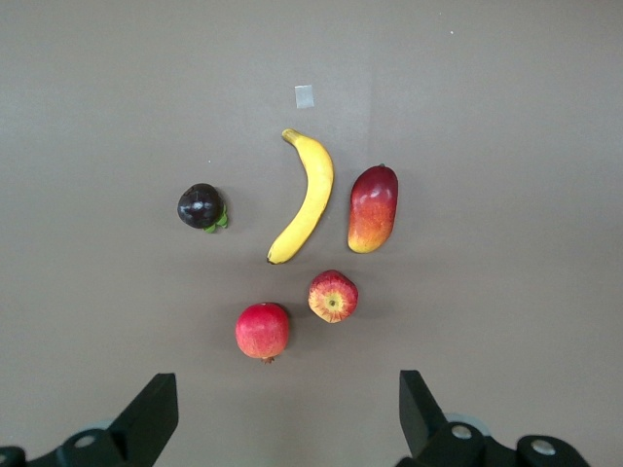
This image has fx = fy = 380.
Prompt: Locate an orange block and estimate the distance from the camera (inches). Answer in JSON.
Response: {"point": null, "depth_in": null}

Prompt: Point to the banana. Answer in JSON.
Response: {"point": [308, 195]}

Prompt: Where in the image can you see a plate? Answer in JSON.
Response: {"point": null}

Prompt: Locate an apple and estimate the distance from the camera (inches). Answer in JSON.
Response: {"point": [333, 295], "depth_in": 20.1}

